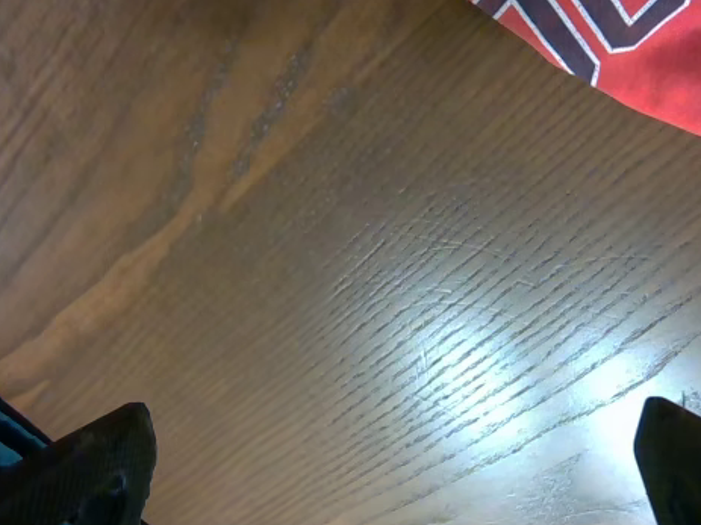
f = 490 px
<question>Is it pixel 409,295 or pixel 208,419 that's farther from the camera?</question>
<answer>pixel 208,419</answer>
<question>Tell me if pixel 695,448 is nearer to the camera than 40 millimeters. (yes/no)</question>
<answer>no</answer>
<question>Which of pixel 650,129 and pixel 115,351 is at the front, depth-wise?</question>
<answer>pixel 650,129</answer>
